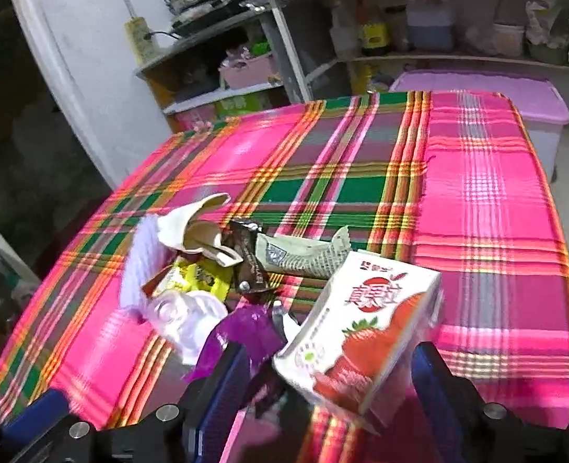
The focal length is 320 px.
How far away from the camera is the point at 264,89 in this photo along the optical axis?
3.383ft

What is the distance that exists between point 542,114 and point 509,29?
0.394m

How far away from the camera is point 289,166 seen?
0.324 metres

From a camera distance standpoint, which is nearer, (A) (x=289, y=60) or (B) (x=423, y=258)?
(B) (x=423, y=258)

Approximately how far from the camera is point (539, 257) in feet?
0.484

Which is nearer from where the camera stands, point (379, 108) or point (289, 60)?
point (379, 108)

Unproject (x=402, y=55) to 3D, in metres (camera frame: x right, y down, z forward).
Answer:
(0.392, -0.641, 0.971)

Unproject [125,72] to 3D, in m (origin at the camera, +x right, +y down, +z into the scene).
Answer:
(-0.712, -0.701, 1.160)

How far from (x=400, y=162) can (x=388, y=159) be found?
14 millimetres

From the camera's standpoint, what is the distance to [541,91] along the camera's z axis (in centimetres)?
65.7

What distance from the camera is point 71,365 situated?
0.229 metres

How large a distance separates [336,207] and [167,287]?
5.45 inches

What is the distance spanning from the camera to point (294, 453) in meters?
0.125

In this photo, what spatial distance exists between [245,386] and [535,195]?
227 millimetres

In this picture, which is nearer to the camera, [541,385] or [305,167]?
[541,385]

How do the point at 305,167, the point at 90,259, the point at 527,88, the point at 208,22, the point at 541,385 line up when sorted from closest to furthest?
the point at 541,385 < the point at 305,167 < the point at 90,259 < the point at 527,88 < the point at 208,22

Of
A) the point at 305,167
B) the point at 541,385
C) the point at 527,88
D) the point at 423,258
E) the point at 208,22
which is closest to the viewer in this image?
the point at 541,385

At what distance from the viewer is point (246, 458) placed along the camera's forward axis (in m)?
0.130

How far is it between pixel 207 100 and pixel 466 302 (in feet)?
4.210

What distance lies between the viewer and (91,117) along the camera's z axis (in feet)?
3.666

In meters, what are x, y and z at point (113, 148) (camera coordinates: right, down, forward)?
(-0.753, -0.373, 1.231)

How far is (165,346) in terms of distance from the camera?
20.7 cm

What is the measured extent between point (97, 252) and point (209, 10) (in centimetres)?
95.7
